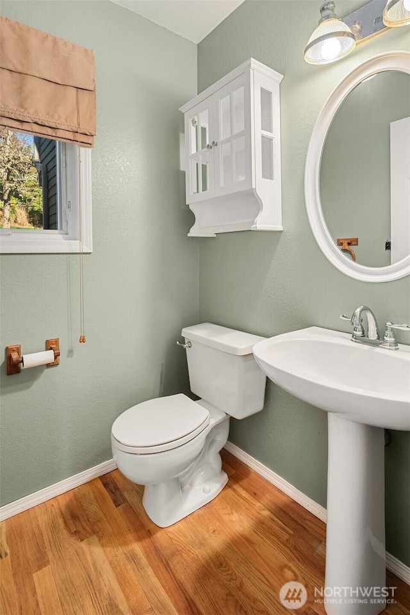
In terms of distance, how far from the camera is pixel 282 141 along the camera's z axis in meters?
1.56

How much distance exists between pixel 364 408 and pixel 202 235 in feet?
4.43

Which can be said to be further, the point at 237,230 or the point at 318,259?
the point at 237,230

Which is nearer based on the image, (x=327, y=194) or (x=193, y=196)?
(x=327, y=194)

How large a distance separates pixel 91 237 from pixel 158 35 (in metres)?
1.26

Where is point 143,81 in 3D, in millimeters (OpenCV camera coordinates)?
(-345, -1266, 1838)

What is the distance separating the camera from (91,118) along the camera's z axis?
1.61 metres

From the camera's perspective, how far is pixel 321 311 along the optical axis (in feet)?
4.79

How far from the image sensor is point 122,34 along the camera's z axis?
175cm

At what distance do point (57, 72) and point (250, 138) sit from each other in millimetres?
938

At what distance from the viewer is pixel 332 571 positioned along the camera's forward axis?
1.09 meters

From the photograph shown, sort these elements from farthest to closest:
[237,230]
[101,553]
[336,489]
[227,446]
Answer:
[227,446] → [237,230] → [101,553] → [336,489]

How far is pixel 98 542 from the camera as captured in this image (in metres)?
1.42

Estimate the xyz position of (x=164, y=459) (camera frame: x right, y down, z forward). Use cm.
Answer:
(-17, 64, 138)

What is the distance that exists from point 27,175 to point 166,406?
4.44 feet

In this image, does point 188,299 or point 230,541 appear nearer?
point 230,541

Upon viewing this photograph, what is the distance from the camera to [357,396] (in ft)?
2.78

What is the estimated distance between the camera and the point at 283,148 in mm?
1559

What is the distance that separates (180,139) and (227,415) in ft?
5.39

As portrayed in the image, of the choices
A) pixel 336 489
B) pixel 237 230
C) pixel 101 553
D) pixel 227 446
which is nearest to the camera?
pixel 336 489

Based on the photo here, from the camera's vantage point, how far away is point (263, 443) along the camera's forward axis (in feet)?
5.94

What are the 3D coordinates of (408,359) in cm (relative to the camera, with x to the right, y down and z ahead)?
(64, 16, 104)

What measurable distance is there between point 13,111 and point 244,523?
2.10 meters
